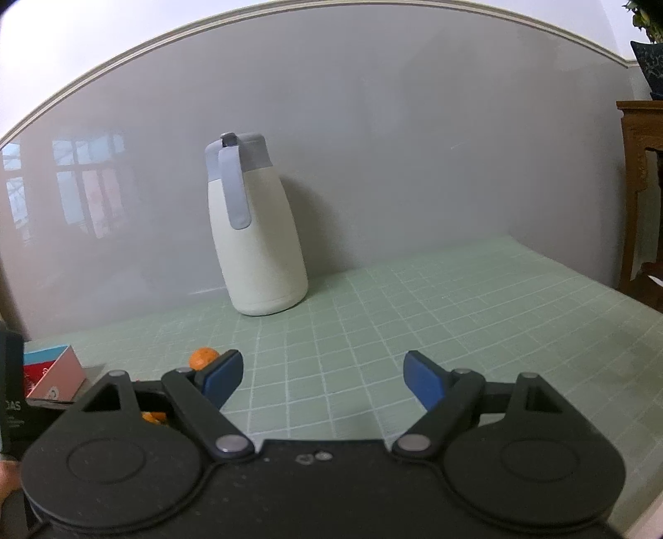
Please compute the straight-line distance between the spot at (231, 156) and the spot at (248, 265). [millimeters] 150
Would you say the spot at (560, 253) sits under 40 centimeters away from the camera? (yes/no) no
